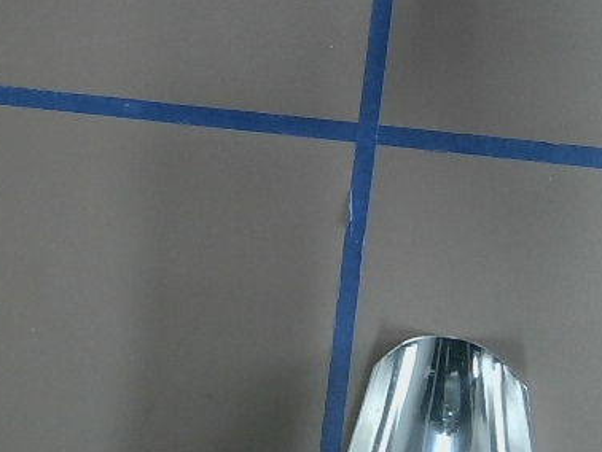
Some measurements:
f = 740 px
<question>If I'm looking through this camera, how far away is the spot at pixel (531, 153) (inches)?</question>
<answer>13.9 in</answer>
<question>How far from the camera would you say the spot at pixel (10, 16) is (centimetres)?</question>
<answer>38.6 cm</answer>
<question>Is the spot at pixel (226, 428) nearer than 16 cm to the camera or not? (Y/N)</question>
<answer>N</answer>
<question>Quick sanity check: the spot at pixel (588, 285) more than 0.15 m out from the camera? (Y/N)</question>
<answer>Y</answer>
